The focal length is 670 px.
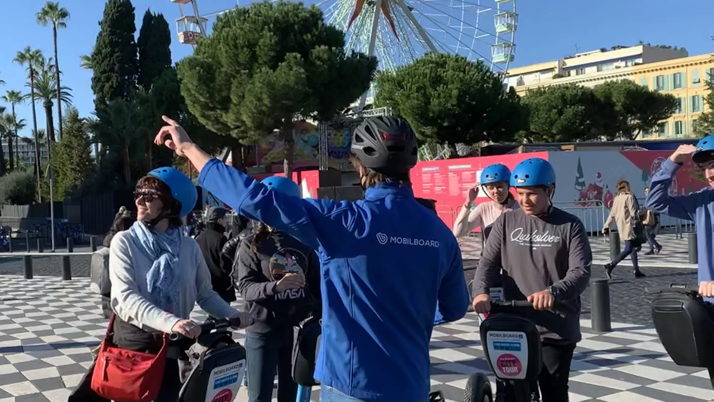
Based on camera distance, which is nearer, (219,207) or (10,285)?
(219,207)

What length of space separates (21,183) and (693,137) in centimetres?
4035

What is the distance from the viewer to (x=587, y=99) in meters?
48.4

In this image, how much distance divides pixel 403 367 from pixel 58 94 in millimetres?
53811

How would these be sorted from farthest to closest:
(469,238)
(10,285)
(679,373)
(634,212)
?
1. (469,238)
2. (10,285)
3. (634,212)
4. (679,373)

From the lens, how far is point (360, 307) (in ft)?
6.73

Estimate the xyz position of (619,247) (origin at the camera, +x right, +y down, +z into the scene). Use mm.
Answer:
(5458, 971, 14031)

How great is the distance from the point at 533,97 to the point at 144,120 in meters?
27.8

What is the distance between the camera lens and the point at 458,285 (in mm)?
2279

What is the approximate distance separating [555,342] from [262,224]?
1.60 meters

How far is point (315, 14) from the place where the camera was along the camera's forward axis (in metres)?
32.0

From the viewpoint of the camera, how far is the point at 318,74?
30125 mm

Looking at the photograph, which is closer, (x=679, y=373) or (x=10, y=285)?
(x=679, y=373)

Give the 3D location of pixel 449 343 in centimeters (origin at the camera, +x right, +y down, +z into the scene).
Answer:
(97, 149, 706)

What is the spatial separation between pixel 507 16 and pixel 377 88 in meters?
7.97

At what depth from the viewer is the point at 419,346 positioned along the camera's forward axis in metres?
2.13

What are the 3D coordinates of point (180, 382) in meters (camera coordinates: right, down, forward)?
(-0.74, 0.76, 2.83)

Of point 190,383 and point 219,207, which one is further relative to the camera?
point 219,207

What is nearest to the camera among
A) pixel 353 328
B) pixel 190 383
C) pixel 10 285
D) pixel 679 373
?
pixel 353 328

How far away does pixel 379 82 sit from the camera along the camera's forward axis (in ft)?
112

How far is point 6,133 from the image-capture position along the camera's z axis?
71.9m

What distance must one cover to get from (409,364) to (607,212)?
1820cm

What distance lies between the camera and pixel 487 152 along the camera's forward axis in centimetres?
2816
